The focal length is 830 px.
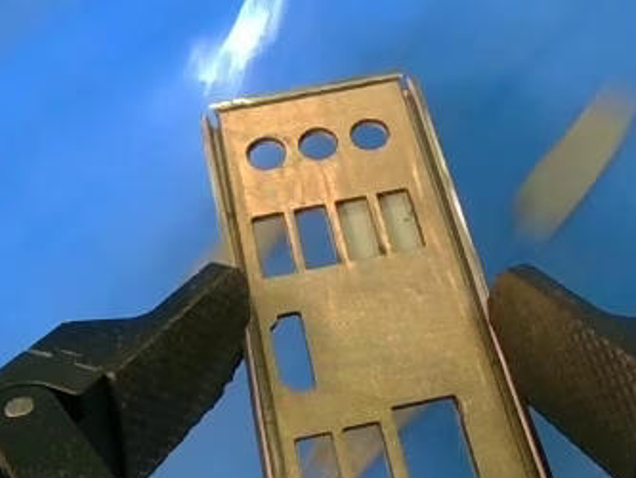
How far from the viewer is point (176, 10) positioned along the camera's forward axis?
363 millimetres

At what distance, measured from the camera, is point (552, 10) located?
349 mm

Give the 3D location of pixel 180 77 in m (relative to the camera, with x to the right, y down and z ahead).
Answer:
(-0.056, -0.066, 0.341)

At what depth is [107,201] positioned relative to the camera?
30.8cm

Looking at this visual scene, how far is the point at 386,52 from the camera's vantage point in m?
0.342

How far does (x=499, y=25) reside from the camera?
0.346m

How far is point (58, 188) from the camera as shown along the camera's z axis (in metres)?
0.312

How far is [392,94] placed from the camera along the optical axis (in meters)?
0.199

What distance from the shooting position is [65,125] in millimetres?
330

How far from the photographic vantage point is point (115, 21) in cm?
36.2

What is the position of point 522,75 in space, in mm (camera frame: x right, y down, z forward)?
(81, -65, 331)

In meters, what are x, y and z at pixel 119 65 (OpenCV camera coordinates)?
(-0.083, -0.072, 0.346)
